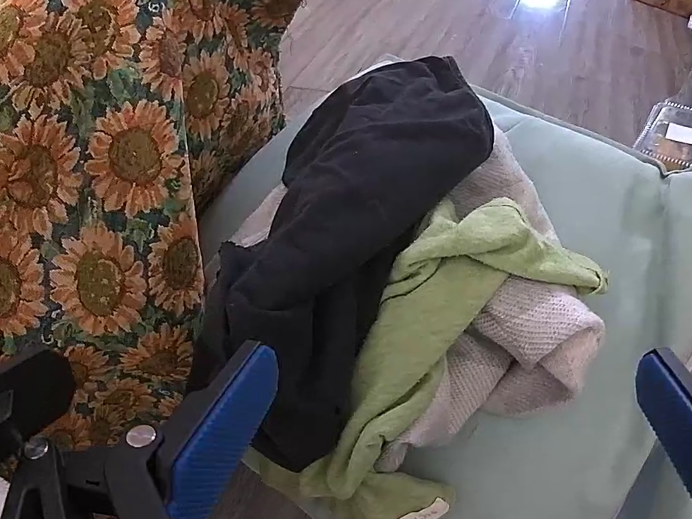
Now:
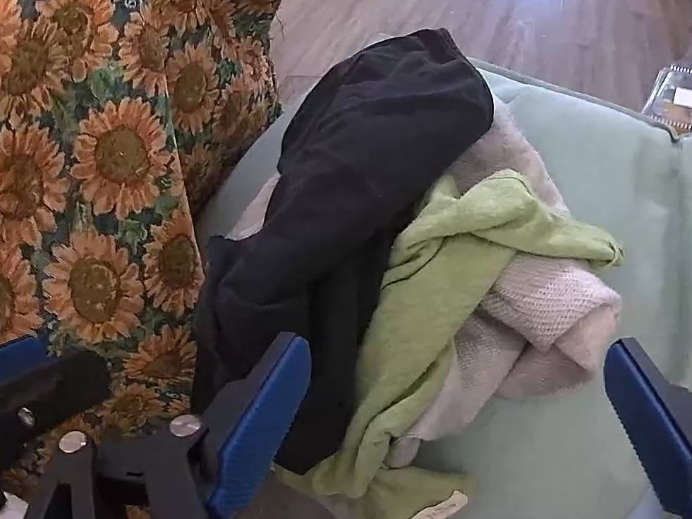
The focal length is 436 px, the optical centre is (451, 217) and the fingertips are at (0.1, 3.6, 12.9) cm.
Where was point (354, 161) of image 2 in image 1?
[363, 181]
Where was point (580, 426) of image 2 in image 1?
[559, 444]
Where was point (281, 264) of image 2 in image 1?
[292, 273]
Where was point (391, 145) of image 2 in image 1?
[398, 168]
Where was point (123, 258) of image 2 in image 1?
[129, 255]
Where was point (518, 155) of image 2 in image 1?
[513, 184]
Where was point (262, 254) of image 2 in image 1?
[273, 262]
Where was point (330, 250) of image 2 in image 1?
[337, 264]
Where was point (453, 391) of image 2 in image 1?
[443, 403]
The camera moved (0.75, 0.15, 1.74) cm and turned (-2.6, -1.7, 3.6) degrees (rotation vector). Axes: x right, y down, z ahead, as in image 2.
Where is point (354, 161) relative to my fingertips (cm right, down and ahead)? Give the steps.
Same point in image 1: (363, 181)
Lens distortion: too large to triangulate
Depth ≈ 23.8 cm
Right of the camera = (x - centre x) × depth / focal length = (354 - 451) × 23.8 / 436 = -5.3 cm
Down from the camera = (y - centre y) × depth / focal length = (161 - 217) × 23.8 / 436 = -3.1 cm
Offset = (right, down, depth) - fingertips = (-5.3, -3.1, 23.8) - (0.1, 3.6, 12.9) = (-5.4, -6.7, 10.9) cm
If I closed now, would that point be between the fingertips? no
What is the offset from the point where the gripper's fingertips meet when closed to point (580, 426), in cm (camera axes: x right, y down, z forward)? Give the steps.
Same point in image 1: (559, 444)
Lens distortion: too large to triangulate
Depth ≈ 26.7 cm
Right of the camera ≈ 8.9 cm
Down from the camera ≈ 14.5 cm
Offset = (right, down, depth) - fingertips = (8.9, 14.5, 26.7) - (0.1, 3.6, 12.9) = (8.8, 10.9, 13.8) cm
If I closed now, would that point be between the fingertips? no
